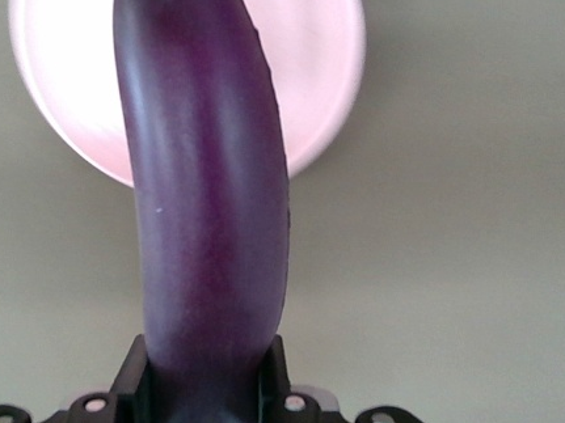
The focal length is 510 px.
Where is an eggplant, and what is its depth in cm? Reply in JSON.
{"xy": [195, 81], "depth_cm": 11.1}
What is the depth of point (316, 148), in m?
0.310
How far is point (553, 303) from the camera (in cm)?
39.2
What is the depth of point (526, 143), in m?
0.332
